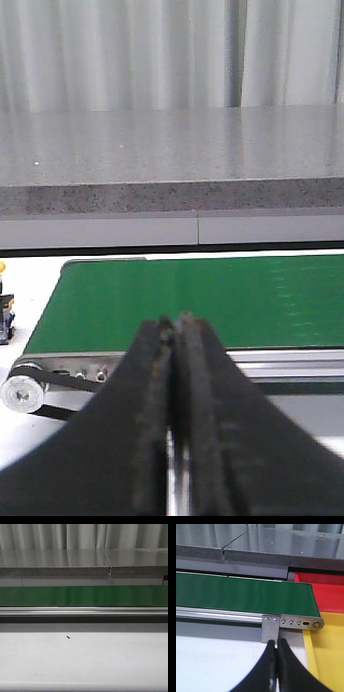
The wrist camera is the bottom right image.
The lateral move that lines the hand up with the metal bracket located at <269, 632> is 1.5 cm left.
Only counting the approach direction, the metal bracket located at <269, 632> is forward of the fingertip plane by 20.0 cm.
